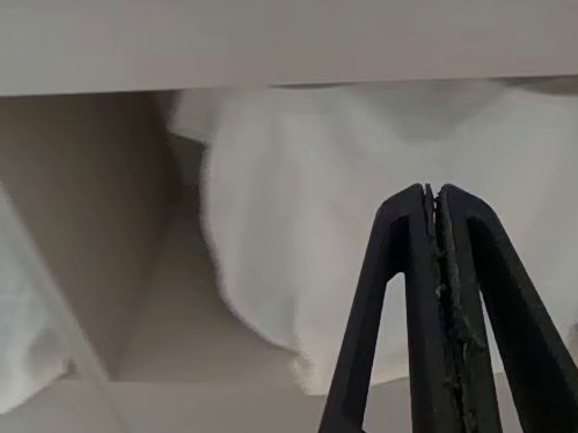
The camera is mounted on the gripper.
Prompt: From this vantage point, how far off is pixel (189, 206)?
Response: around 107.8 cm

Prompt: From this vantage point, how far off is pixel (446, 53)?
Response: around 52.1 cm

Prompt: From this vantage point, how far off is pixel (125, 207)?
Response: around 93.2 cm

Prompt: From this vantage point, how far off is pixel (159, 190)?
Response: around 103.7 cm

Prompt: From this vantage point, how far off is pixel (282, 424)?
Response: around 89.7 cm

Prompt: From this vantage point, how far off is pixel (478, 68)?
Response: around 52.8 cm

